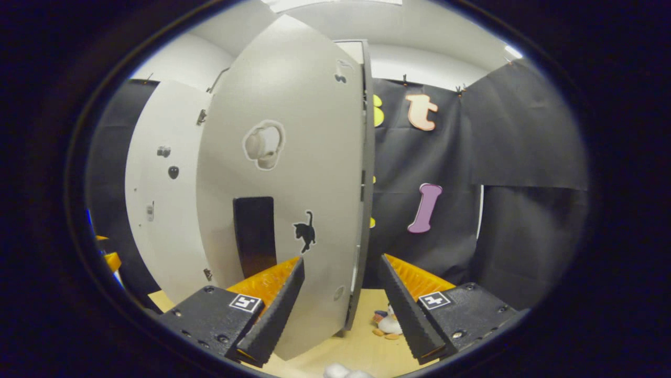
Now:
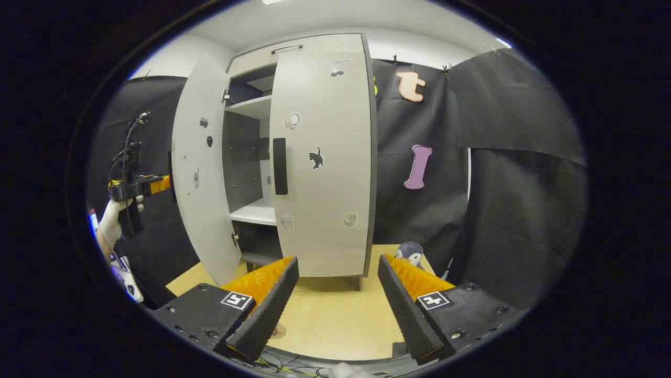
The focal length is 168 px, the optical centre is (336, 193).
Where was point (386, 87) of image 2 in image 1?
[394, 113]
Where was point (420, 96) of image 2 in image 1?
[432, 124]
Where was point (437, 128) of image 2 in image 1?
[450, 163]
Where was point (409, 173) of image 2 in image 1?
[415, 215]
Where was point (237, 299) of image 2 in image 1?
on the gripper
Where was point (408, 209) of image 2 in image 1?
[410, 254]
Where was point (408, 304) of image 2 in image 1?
on the gripper
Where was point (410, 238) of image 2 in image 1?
hidden
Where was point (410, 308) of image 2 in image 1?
on the gripper
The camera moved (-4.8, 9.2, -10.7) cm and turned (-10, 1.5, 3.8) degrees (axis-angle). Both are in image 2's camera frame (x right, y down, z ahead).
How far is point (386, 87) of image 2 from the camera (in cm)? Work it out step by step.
In image 1: (394, 113)
Lens distortion: too large to triangulate
Estimated depth ≈ 79.9 cm
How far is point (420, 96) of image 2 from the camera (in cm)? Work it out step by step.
In image 1: (432, 124)
Lens distortion: too large to triangulate
Estimated depth ≈ 77.0 cm
